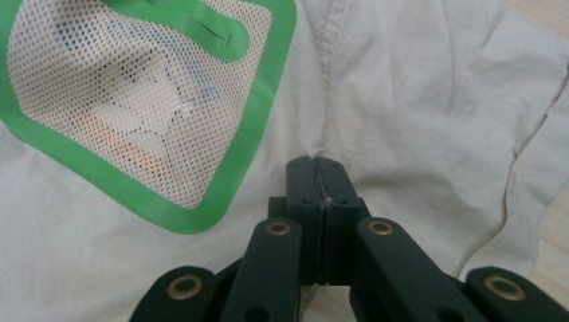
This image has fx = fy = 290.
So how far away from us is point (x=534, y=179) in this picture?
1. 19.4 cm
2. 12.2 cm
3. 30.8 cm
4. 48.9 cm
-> 2
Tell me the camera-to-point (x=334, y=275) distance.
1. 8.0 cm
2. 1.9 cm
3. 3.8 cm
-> 1
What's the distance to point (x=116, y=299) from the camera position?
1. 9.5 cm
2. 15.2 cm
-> 1
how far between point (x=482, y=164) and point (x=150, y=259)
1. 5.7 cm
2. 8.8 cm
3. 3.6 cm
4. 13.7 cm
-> 4
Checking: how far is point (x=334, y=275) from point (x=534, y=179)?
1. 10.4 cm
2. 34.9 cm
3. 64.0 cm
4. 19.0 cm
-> 1
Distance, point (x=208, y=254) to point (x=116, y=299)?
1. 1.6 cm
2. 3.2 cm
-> 2
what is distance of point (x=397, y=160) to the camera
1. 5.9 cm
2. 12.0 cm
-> 2
